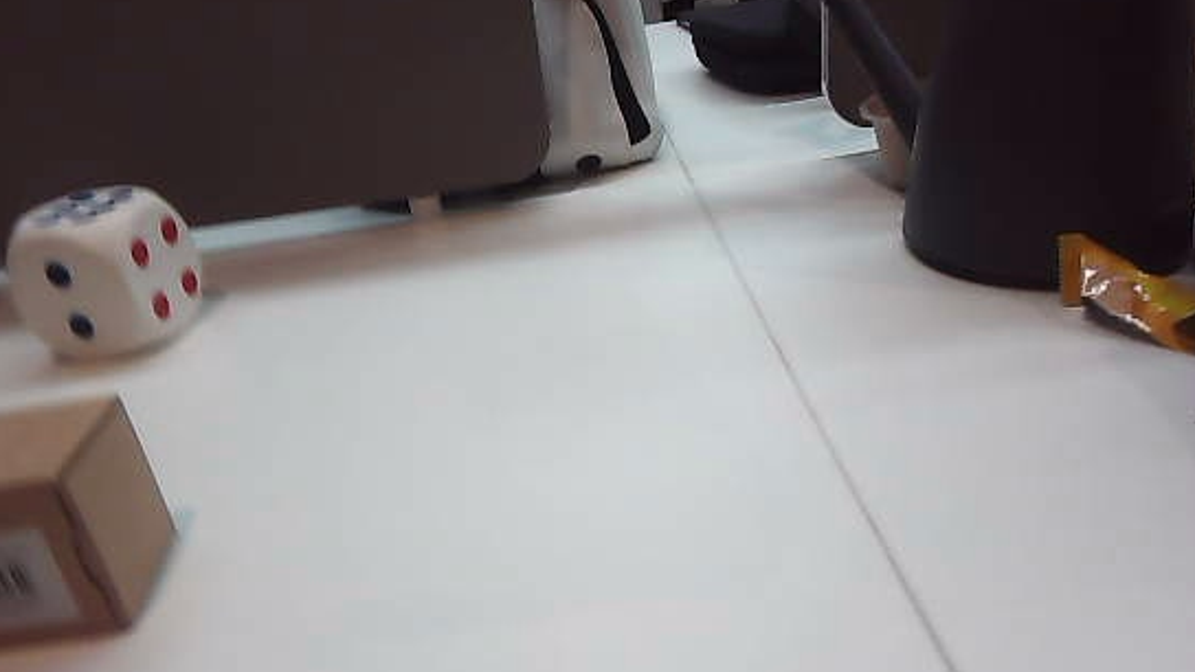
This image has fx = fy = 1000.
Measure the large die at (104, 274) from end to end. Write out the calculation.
True span ≈ 10.8 cm
Opposite edges: (84, 192), (125, 356)
Span in the image = √((125 − 84)² + (356 − 192)²) = 169 px
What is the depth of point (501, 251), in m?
0.676
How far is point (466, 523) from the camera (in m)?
0.404
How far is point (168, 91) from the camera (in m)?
0.691
